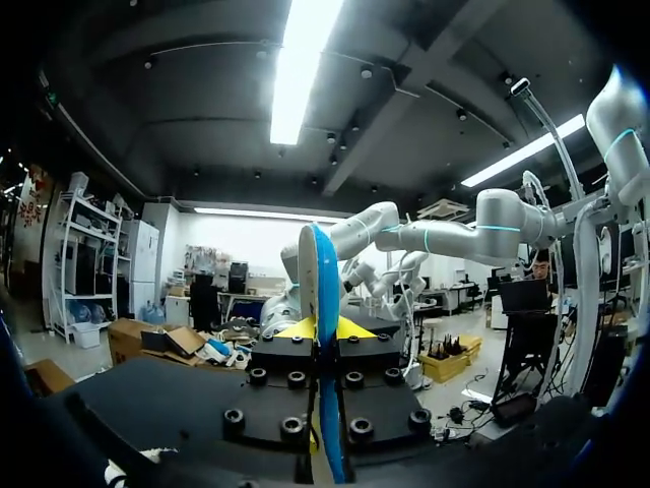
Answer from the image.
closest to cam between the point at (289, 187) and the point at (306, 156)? The point at (306, 156).
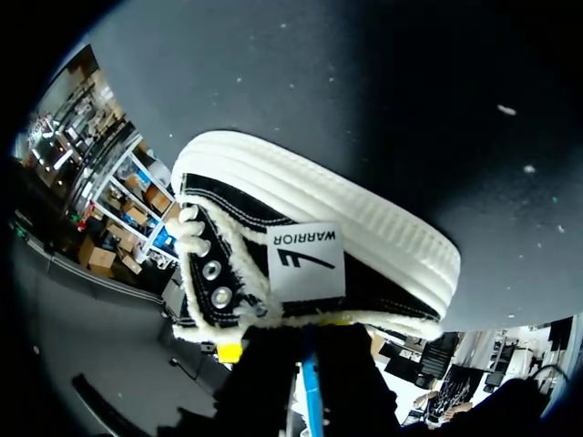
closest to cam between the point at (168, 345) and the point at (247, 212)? The point at (247, 212).
